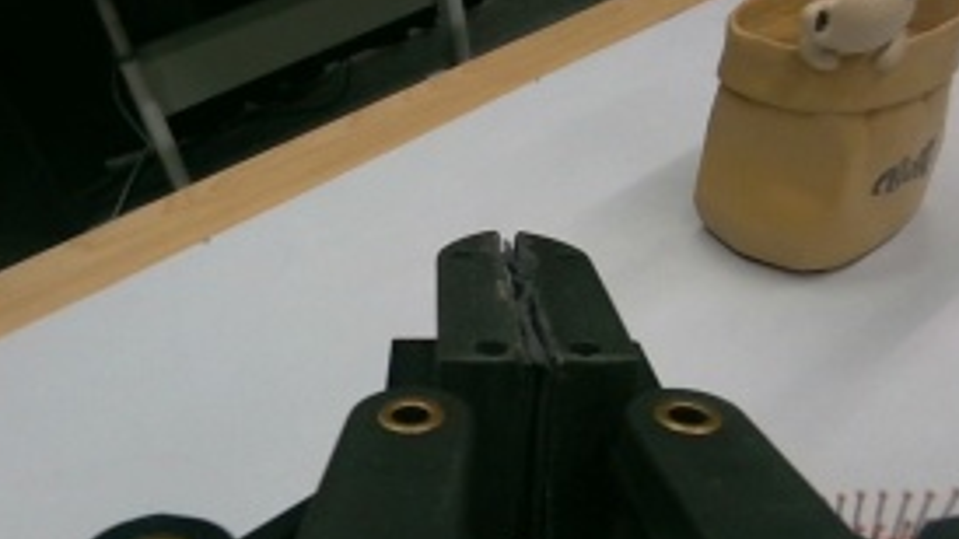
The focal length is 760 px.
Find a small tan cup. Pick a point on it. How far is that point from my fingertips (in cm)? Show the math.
Where the fingertips would meet: pixel (522, 342), depth ≈ 11.2 cm
Small tan cup: pixel (824, 145), depth ≈ 23.7 cm
Ahead = object depth - fingertip depth = 23.7 - 11.2 = 12.5 cm
Right of the fingertips ≈ 10.6 cm
Down from the fingertips ≈ -6.0 cm
Straight-line distance = √(ahead² + right² + down²) = √(12.5² + 10.6² + (-6.0)²) = 17.5 cm
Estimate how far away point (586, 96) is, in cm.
40.2
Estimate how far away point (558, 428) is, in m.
0.085
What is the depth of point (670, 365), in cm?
24.5
